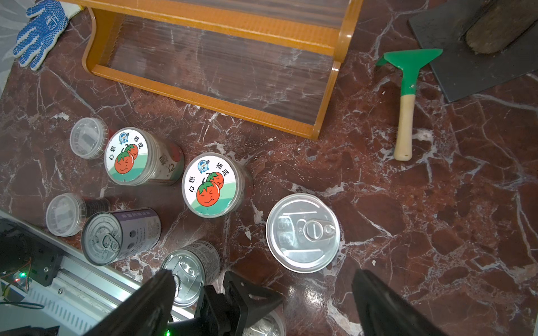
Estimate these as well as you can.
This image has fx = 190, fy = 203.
5in wide hole, the short labelled tin at (x=120, y=233) pass or not Yes.
